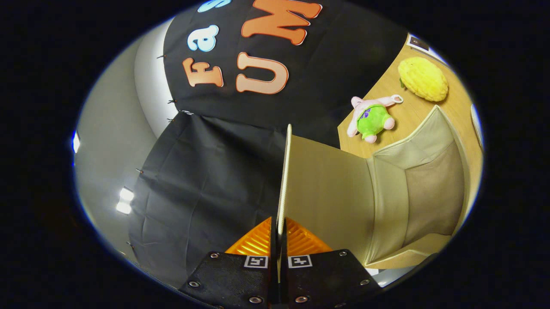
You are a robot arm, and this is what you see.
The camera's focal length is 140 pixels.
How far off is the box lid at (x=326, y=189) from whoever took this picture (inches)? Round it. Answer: 7 inches
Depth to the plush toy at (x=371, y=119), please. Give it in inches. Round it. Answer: 14 inches
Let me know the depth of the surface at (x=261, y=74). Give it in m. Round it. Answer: 0.61 meters
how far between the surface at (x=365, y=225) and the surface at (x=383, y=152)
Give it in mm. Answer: 162 millimeters
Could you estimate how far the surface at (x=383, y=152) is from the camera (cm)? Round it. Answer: 22 centimeters
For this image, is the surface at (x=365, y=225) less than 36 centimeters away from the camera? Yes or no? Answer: yes
